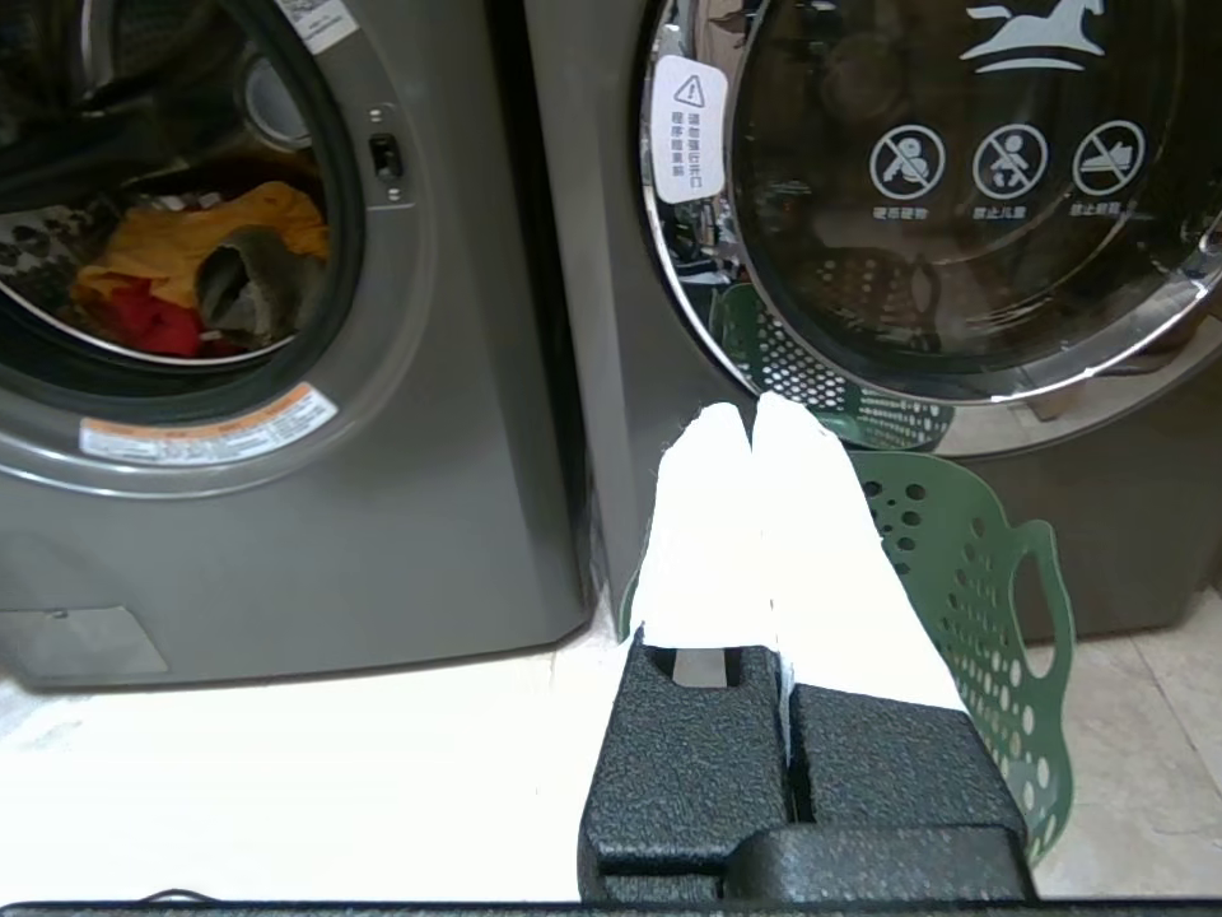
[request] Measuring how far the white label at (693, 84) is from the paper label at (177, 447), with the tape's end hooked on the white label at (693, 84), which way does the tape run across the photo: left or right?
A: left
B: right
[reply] A: left
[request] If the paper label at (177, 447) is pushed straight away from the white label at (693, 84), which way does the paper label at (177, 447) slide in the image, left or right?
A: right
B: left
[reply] B: left
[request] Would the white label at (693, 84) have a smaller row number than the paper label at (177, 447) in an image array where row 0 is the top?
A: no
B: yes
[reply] B: yes
